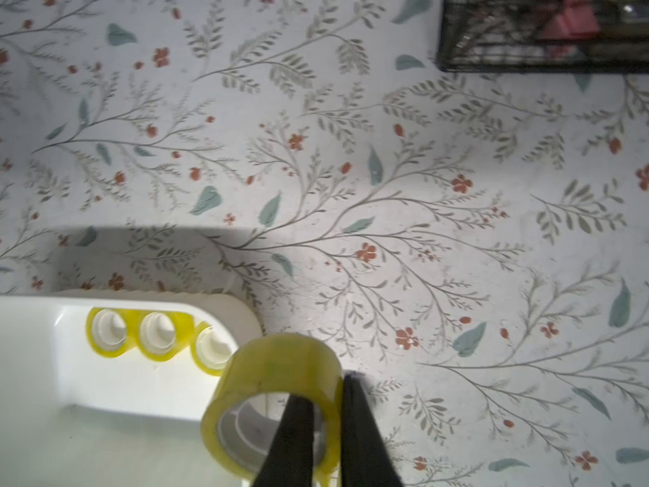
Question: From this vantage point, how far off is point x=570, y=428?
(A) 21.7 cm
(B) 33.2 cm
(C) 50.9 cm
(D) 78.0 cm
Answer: (A)

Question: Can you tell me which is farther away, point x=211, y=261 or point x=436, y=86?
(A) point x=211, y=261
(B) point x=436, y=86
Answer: (A)

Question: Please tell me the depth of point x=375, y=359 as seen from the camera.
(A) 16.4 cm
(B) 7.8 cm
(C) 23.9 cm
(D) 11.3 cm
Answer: (C)

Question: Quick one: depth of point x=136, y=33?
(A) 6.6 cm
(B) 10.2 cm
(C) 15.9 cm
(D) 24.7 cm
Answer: (D)

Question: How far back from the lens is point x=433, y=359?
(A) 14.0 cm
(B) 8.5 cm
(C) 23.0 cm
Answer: (C)

